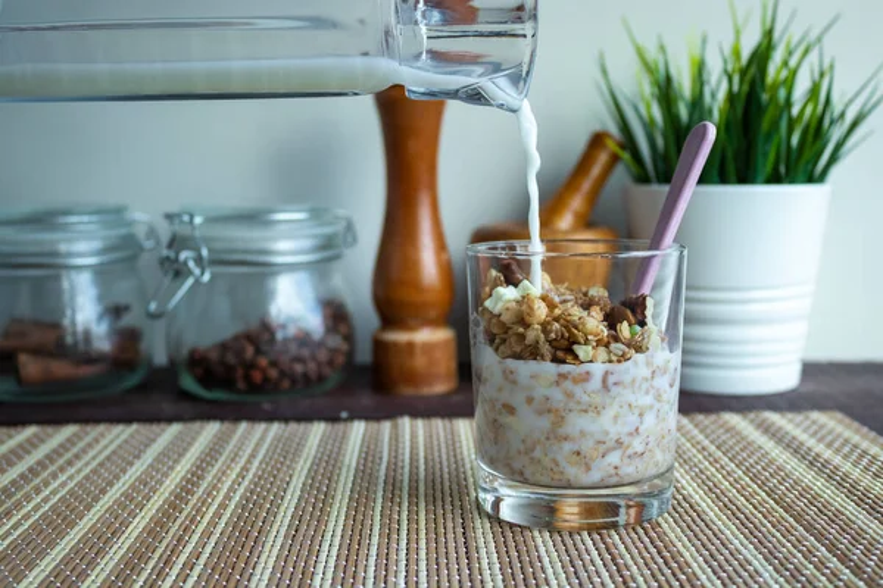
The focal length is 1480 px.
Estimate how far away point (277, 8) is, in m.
0.618
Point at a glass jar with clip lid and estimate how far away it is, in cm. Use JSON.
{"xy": [256, 300], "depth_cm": 76.4}
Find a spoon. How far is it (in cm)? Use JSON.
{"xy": [676, 200], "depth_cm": 59.6}
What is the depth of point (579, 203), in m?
0.795
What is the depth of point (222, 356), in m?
0.751
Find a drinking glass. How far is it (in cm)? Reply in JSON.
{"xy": [576, 381], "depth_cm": 56.6}
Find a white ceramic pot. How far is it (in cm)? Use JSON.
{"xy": [743, 281], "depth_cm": 74.8}
